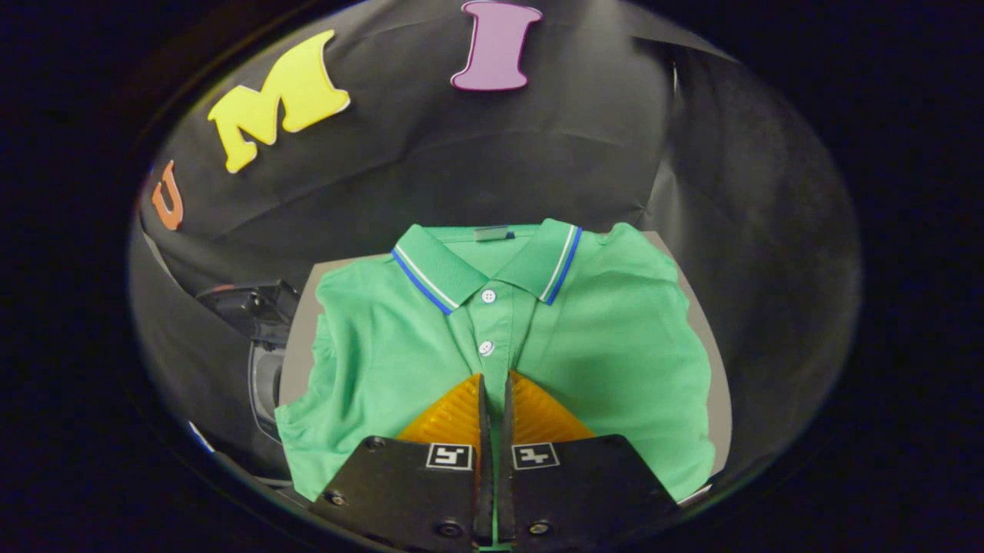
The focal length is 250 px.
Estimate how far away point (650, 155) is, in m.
0.381
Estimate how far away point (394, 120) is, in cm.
33.5
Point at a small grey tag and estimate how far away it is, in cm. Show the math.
Position in the image: (492, 233)
Edge pixels: (474, 235), (513, 232)
Span in the image = sqrt((513 - 474)^2 + (235 - 232)^2) = 39 px
Actual span: about 3.3 cm
Distance from the camera = focal length * actual span / span in the image = 250 * 3.3 / 39 = 21.2 cm
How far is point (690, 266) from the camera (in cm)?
43.2
